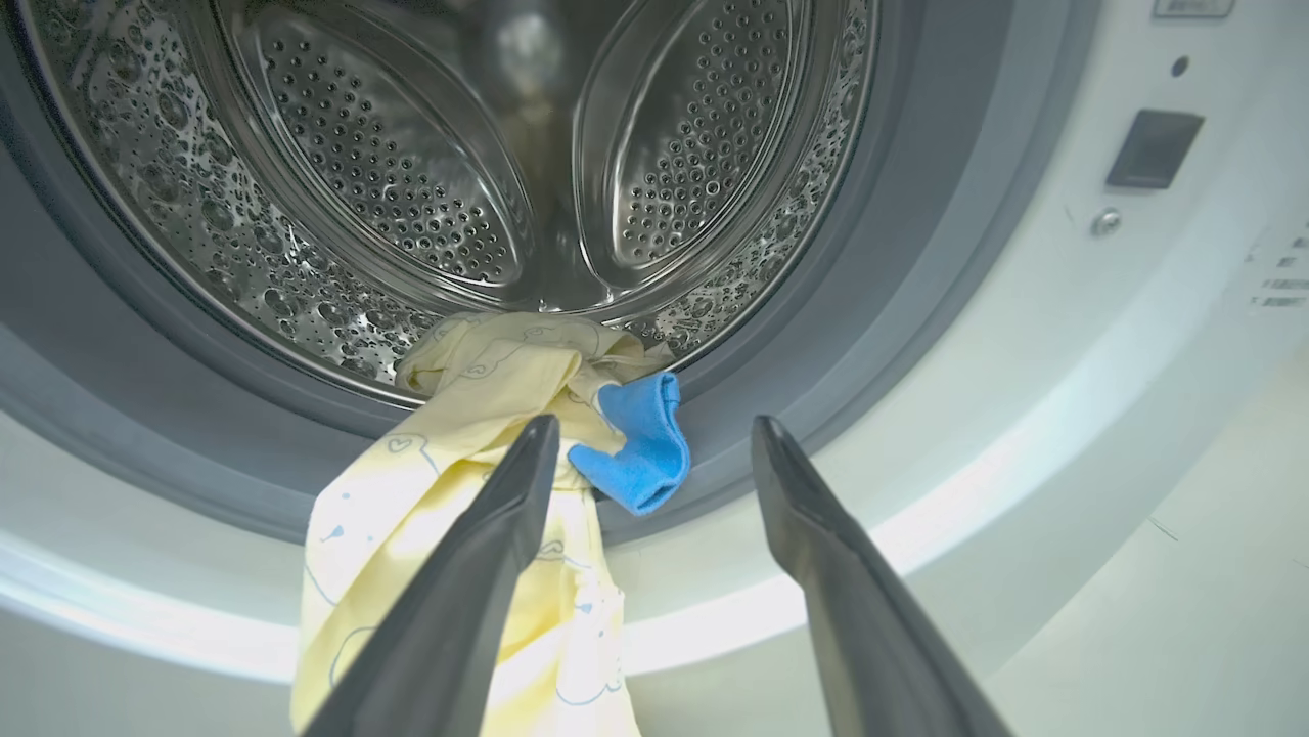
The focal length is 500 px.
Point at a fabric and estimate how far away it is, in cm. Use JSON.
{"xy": [638, 474], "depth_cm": 18.3}
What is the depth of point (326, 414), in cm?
22.0
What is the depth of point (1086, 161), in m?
0.136
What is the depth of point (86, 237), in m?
0.170
